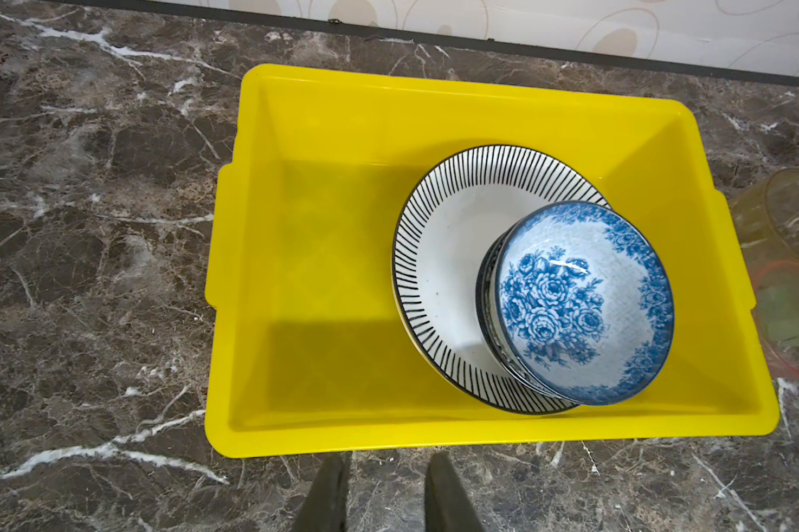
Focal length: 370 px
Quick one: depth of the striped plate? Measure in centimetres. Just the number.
32.0
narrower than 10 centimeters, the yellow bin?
nope
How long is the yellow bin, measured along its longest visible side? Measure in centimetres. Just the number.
37.6
